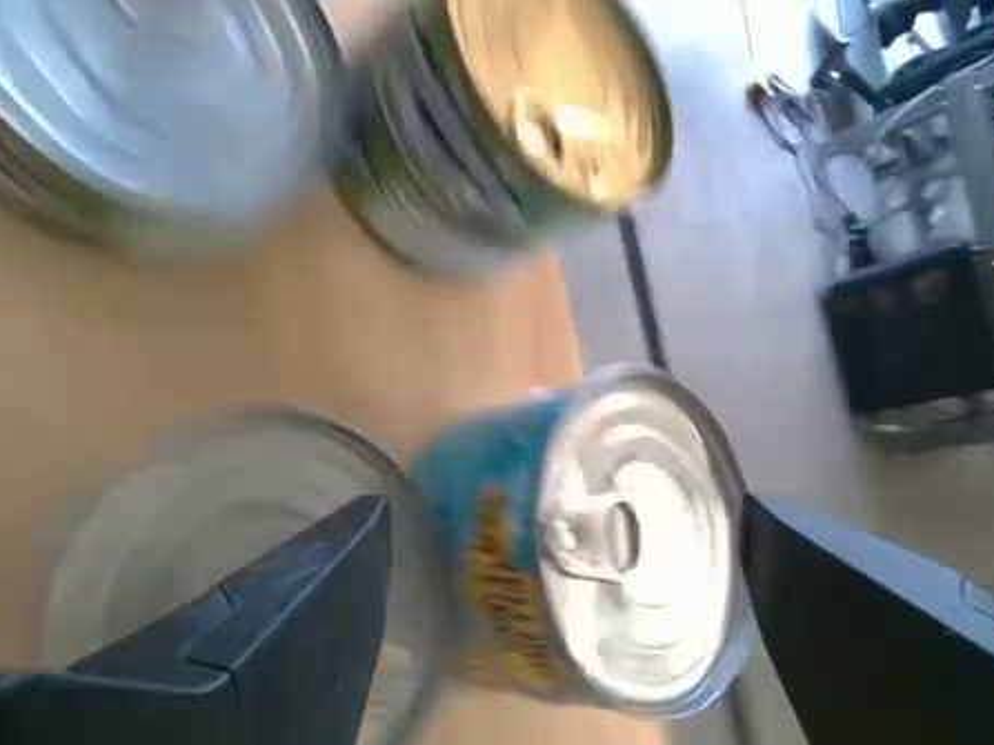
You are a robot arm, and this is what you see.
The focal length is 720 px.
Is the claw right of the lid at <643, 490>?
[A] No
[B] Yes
A
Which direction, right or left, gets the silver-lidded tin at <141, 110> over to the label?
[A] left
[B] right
B
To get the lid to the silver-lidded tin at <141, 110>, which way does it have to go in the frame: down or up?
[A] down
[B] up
B
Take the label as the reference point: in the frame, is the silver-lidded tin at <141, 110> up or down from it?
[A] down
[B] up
B
